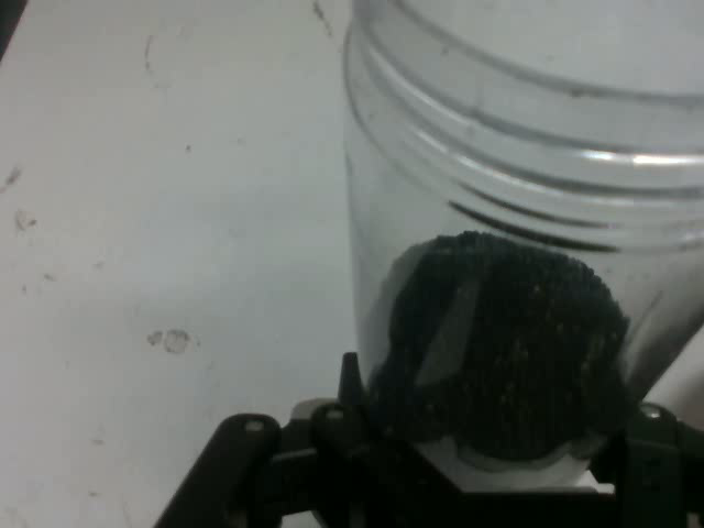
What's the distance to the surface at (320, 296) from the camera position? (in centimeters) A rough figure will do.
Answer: 33 cm
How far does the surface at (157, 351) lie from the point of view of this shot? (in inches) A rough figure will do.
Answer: 13 in
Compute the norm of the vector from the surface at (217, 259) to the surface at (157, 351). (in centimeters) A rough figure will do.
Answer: 6 cm
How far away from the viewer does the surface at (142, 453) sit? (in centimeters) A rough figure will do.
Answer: 30 cm
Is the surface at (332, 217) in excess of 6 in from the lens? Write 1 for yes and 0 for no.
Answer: 1
